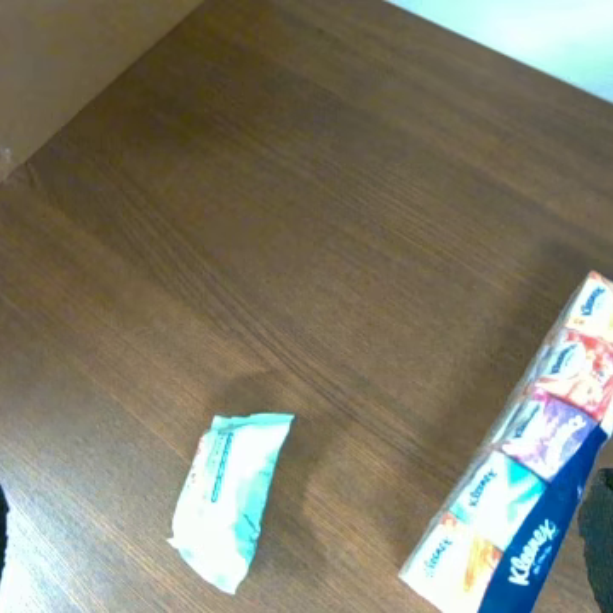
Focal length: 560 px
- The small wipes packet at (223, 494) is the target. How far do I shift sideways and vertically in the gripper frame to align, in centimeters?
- Go 6.3 centimeters left and 21.6 centimeters down.
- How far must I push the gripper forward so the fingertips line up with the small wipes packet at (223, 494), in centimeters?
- About 21.9 centimeters, forward only.
